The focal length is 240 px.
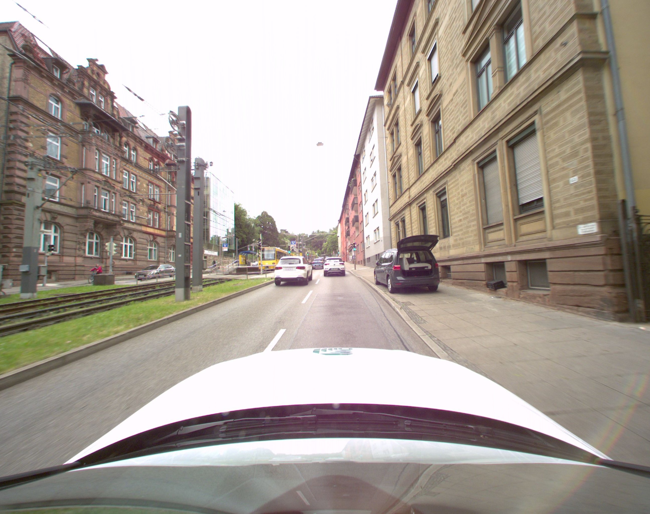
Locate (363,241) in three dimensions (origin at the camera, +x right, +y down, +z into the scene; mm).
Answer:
(4663, -1853, 33375)

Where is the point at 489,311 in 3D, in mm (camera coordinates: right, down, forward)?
(3823, 1311, 5800)

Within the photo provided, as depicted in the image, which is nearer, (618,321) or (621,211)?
(618,321)

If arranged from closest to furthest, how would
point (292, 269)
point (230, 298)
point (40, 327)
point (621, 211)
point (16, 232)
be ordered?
1. point (621, 211)
2. point (40, 327)
3. point (230, 298)
4. point (292, 269)
5. point (16, 232)

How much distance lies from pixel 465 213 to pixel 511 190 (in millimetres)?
2160

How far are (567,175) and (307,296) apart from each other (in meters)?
8.24

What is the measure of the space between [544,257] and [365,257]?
26418mm

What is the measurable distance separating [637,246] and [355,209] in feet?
120

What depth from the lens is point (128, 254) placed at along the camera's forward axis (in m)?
29.2

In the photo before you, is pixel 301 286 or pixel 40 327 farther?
pixel 301 286

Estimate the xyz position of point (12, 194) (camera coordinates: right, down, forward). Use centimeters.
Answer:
(-2405, -458, 1844)

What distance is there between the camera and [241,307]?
778cm

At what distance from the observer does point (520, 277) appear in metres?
6.62

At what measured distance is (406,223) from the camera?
15.6 m

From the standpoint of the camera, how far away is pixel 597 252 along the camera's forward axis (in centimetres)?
464

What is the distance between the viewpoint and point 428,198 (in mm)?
12156

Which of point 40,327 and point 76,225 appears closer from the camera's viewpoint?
point 40,327

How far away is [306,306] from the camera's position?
25.4ft

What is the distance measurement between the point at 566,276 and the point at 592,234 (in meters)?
1.01

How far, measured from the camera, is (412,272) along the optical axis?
974 centimetres

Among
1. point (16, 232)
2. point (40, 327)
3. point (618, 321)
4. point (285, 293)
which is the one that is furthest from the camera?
point (16, 232)

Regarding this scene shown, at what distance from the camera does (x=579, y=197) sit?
497 cm

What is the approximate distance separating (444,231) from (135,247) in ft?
114
